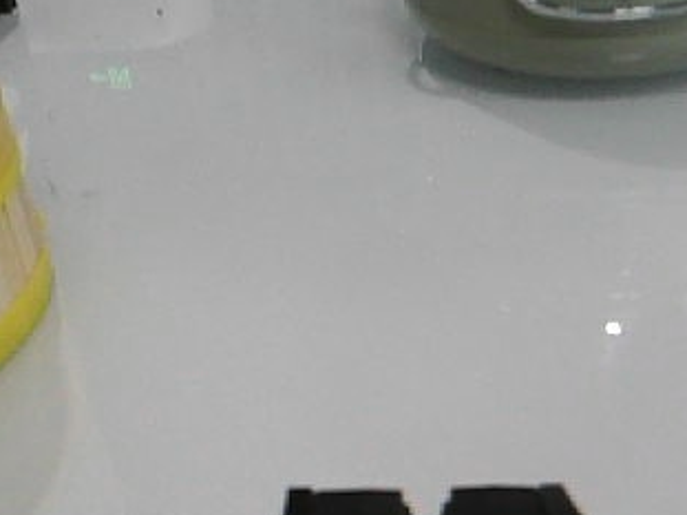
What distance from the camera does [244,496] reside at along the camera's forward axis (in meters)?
0.35

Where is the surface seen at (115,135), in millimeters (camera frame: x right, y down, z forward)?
(-123, -66, 604)

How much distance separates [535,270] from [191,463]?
0.537 feet

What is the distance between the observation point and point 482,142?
0.55 meters

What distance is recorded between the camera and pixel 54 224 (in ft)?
1.73

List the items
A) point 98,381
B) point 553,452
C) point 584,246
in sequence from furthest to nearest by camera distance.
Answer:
point 584,246, point 98,381, point 553,452

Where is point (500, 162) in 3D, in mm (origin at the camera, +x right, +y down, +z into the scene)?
(77, -47, 531)

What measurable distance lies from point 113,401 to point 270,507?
0.285 feet

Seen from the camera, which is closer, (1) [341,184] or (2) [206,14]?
(1) [341,184]

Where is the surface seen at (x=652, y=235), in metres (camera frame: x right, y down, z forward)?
(0.132, -0.010, 0.459)

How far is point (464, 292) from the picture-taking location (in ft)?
1.43

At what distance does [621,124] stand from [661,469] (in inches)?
10.06

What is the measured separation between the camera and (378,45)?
680 mm

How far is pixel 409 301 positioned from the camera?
0.44m

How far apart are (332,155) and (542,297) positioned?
168 mm

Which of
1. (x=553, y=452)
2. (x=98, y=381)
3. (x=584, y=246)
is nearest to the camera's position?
(x=553, y=452)

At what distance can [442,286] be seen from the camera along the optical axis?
444 mm

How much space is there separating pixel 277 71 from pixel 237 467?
0.35 metres

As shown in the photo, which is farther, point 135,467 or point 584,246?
point 584,246

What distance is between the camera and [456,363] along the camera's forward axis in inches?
15.68

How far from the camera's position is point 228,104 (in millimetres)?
627

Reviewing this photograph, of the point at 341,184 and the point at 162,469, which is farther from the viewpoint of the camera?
the point at 341,184

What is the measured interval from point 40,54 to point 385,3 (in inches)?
9.02
